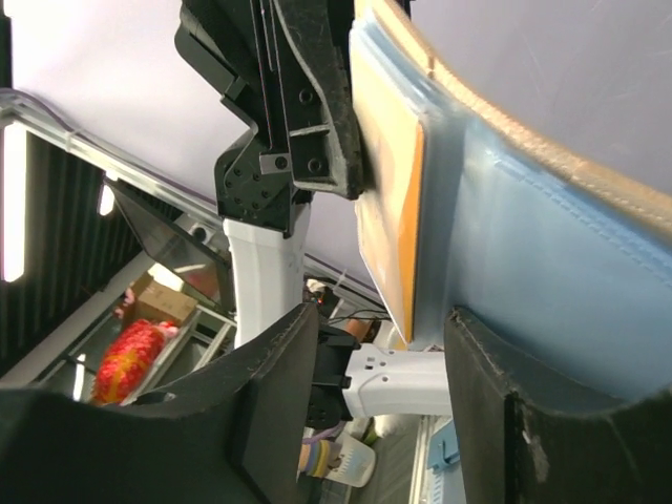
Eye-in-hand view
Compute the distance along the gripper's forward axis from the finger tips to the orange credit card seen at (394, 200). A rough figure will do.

Something like 0.01 m.

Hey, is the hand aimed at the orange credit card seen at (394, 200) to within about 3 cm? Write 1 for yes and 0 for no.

0

